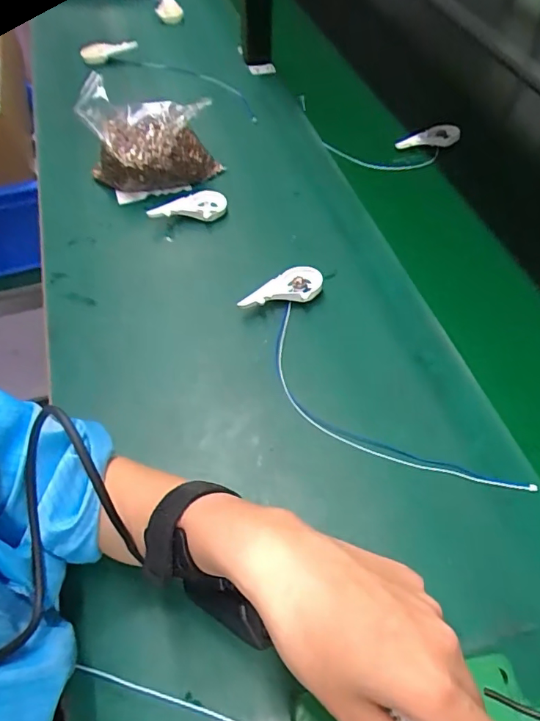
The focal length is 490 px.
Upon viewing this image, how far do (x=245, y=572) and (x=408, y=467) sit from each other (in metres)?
0.242

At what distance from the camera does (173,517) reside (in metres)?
0.260

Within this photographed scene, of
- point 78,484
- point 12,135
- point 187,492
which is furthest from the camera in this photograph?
point 12,135

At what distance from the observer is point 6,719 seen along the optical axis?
21.5cm

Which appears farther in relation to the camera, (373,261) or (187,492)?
(373,261)

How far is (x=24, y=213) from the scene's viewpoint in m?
0.834

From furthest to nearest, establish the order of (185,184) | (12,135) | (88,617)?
(12,135), (185,184), (88,617)

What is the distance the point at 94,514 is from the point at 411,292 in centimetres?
38.4

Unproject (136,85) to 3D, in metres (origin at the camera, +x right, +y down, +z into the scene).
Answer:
(-0.245, -0.506, 0.906)

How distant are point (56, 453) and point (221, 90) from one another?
73.2 cm

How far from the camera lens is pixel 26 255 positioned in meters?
0.876

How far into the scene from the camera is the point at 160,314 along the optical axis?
0.536m

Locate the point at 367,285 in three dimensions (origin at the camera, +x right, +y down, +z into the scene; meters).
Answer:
(0.107, -0.082, 0.543)

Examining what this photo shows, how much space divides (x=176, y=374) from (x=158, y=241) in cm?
20.4

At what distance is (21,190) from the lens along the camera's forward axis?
81.2cm

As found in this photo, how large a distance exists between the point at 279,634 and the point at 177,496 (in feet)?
0.318

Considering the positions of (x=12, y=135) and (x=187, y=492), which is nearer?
(x=187, y=492)

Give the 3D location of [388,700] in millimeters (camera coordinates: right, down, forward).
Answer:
(46, 132, 191)

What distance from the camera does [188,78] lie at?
0.861 m

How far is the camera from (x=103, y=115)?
662 mm

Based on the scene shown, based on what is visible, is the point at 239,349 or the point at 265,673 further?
the point at 239,349

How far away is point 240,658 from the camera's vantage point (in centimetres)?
33.8

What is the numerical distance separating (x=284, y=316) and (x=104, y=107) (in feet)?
1.339
